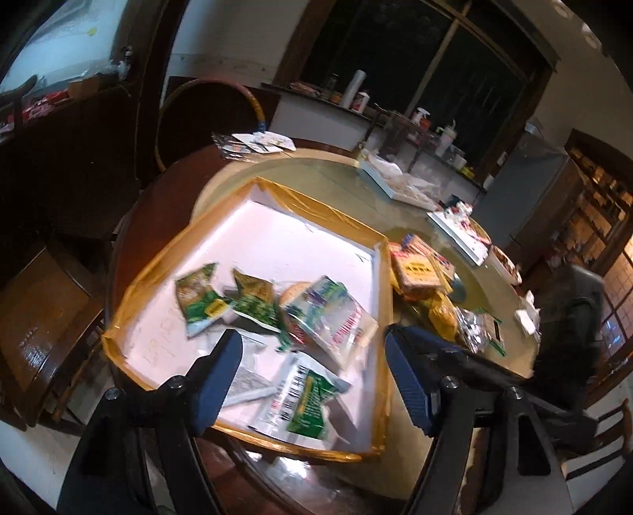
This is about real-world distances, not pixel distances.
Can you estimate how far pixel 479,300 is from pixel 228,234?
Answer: 53.0 centimeters
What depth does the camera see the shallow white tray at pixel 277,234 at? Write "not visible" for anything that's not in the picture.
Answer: 32.7 centimeters
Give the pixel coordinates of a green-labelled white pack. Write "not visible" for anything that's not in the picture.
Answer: 305,400
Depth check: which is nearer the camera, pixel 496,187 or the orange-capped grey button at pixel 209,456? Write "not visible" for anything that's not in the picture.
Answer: not visible
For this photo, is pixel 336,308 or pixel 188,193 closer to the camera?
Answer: pixel 336,308
